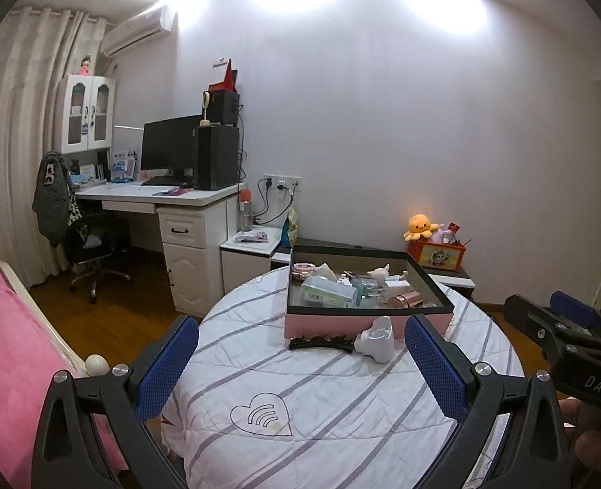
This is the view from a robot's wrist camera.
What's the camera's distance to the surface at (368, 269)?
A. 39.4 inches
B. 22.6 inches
B
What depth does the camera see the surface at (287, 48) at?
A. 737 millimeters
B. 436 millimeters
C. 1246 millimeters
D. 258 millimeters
C
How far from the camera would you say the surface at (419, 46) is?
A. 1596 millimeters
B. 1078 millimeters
B
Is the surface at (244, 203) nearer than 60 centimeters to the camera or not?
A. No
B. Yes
A
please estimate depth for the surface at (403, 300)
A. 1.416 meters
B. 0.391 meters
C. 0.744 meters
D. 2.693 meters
B
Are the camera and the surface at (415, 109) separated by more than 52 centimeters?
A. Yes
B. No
A
